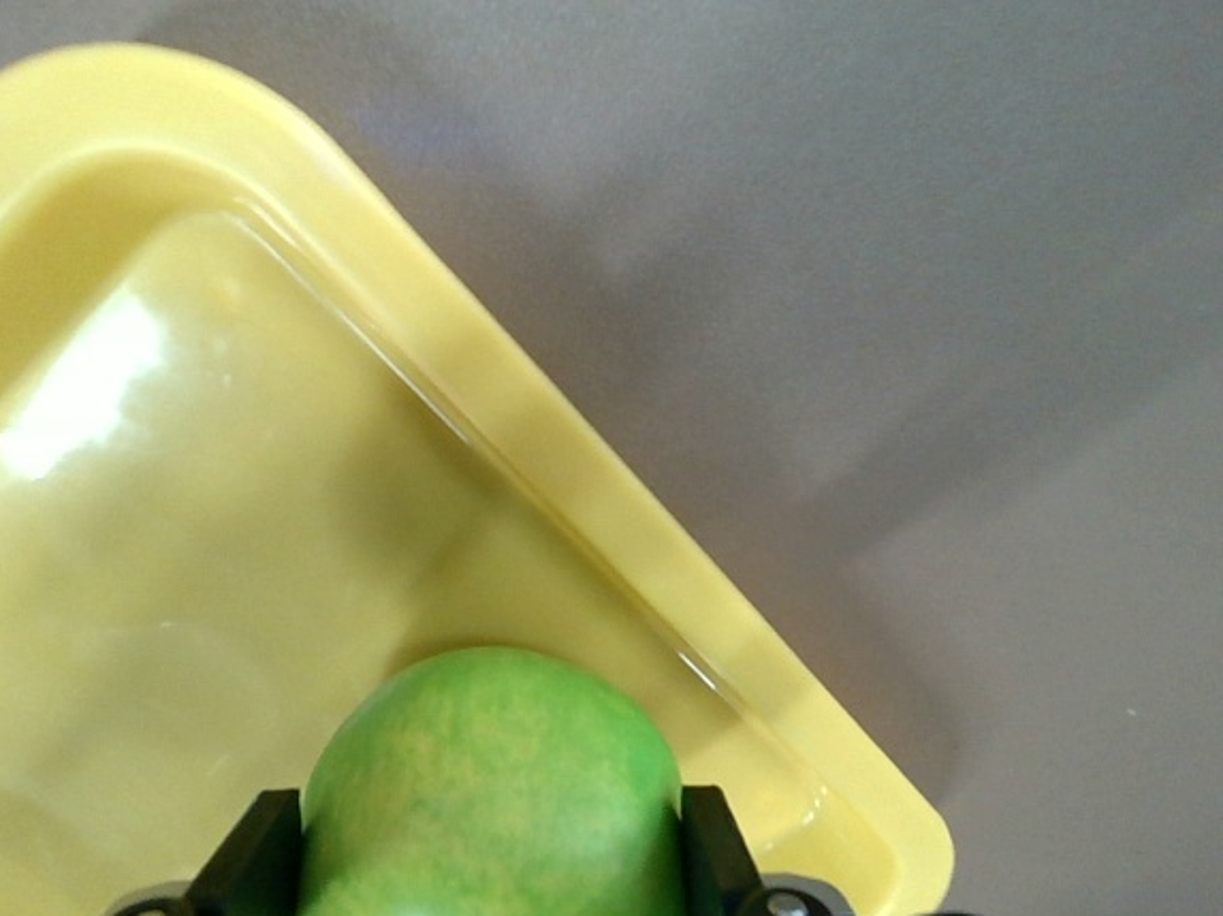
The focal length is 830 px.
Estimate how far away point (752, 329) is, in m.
0.17
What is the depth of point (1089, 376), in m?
0.18
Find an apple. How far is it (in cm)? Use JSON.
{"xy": [494, 863], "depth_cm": 13.3}
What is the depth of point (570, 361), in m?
0.17
